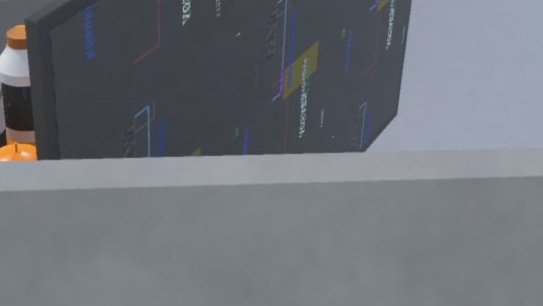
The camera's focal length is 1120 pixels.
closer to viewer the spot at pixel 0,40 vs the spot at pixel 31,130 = spot at pixel 31,130
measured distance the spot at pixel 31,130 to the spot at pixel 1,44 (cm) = 24
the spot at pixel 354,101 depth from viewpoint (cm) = 102
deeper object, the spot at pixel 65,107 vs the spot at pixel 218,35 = spot at pixel 218,35
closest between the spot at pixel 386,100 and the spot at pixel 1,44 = spot at pixel 386,100
